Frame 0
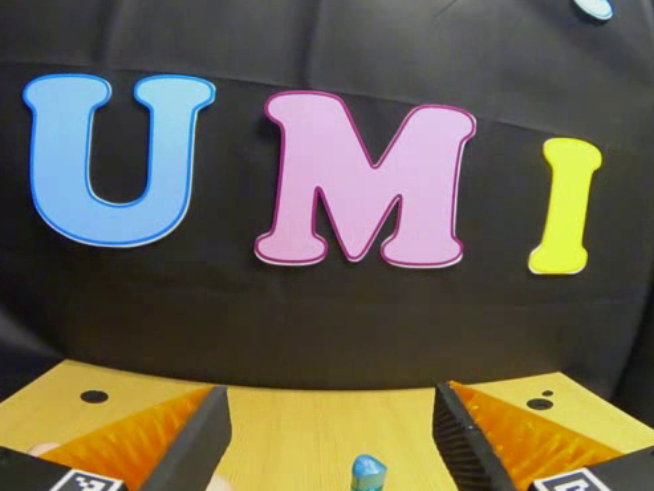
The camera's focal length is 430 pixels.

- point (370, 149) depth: 0.679 m
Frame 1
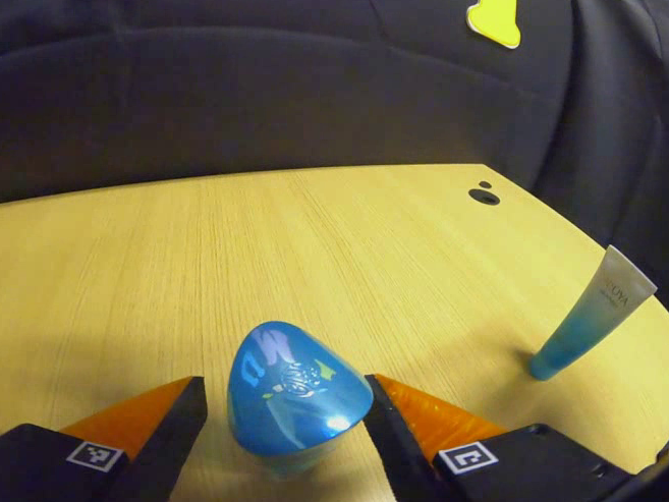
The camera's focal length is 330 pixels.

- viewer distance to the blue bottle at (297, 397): 0.080 m
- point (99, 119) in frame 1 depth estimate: 0.294 m
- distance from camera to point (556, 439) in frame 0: 0.097 m
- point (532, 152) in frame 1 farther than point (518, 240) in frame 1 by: 0.254 m
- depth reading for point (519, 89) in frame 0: 0.704 m
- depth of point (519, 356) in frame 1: 0.248 m
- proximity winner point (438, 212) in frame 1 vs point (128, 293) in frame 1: Point (128, 293) in frame 1
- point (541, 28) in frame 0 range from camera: 0.685 m
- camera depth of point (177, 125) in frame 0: 0.615 m
